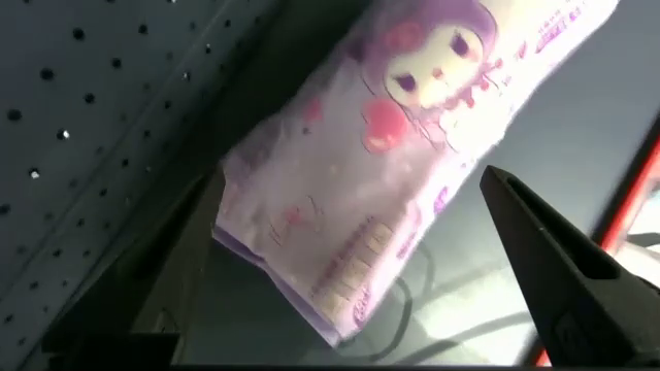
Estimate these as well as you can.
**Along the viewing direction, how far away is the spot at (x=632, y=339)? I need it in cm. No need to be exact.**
I'd estimate 7 cm.

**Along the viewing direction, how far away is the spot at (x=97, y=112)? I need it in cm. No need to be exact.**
I'd estimate 21 cm.

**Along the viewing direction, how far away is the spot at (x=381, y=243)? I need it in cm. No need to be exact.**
I'd estimate 14 cm.

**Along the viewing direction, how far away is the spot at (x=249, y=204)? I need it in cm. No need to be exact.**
I'd estimate 15 cm.

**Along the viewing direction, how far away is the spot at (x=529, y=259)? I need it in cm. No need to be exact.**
I'd estimate 10 cm.

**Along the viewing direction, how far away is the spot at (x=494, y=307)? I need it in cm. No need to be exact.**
I'd estimate 22 cm.

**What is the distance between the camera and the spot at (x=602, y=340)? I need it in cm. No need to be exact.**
Around 8 cm.

